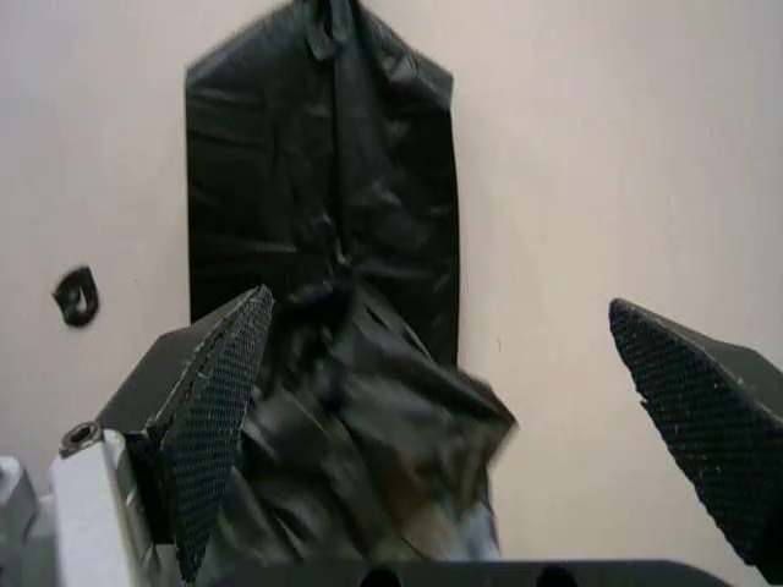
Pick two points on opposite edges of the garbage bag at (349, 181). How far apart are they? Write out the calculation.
Real size ≈ 29.0 cm
Edges: (189, 181), (455, 181)
Apparent size = 455 - 189 = 266 px
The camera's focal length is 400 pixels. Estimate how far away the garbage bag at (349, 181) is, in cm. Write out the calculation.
Distance from the camera = focal length · real size / apparent size = 400 · 29.0 / 266 = 43.6 cm
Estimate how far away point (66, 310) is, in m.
0.561
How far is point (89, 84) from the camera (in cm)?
53.5
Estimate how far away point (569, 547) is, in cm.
49.9
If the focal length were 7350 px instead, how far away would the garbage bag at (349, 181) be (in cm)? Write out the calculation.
Distance from the camera = focal length · real size / apparent size = 7350 · 29.0 / 266 = 801.3 cm
